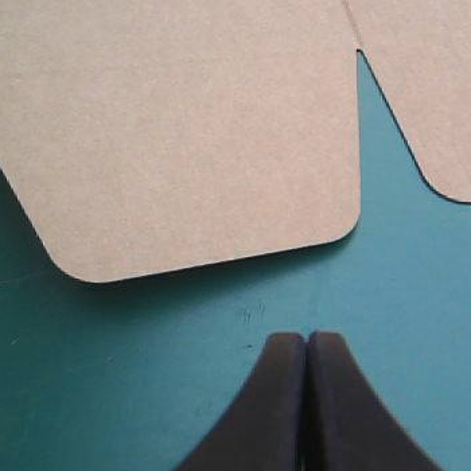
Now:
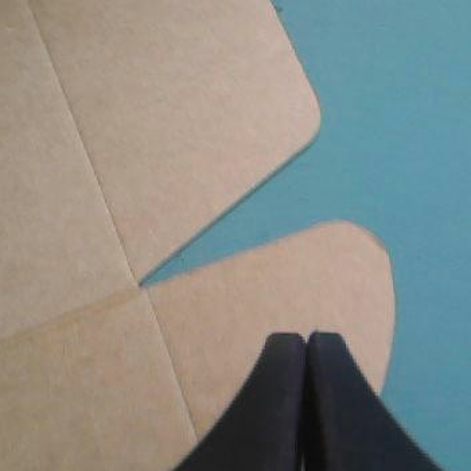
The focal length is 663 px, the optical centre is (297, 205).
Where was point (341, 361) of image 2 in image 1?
on the gripper
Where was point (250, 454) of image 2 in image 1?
on the gripper
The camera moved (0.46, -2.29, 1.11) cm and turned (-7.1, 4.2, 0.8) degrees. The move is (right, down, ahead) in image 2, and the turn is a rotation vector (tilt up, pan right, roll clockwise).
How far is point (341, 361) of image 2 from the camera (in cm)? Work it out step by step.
In image 1: it moves with the camera, so can't triangulate
Estimated depth ≈ 10.5 cm
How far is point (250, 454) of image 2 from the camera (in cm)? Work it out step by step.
In image 1: it moves with the camera, so can't triangulate
Estimated depth ≈ 8.0 cm
